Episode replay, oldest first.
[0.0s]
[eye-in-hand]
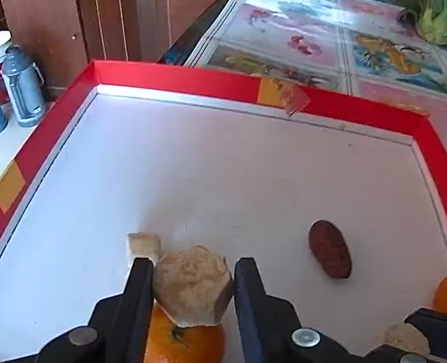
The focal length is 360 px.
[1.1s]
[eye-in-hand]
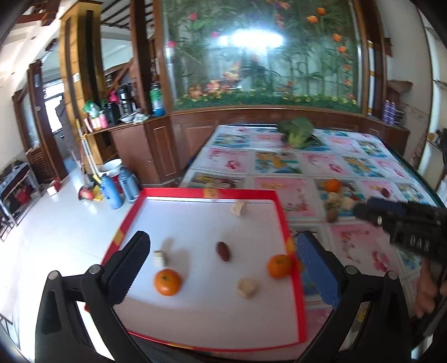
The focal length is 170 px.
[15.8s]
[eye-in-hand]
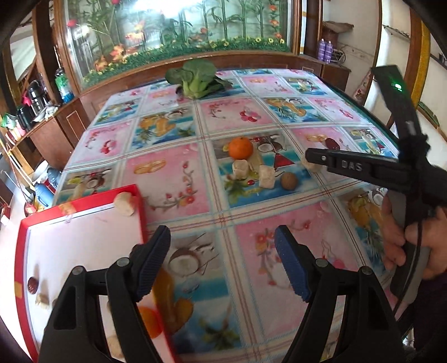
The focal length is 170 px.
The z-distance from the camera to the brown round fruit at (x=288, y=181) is 19.3 centimeters.
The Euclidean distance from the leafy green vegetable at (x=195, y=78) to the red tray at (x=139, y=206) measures 32.0 centimeters.
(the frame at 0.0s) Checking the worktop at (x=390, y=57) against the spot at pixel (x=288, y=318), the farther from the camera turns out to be the worktop at (x=390, y=57).
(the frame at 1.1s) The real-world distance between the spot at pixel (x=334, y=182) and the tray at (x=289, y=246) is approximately 19.6 centimeters.
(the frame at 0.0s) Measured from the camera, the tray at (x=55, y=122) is 20.6 centimeters away.
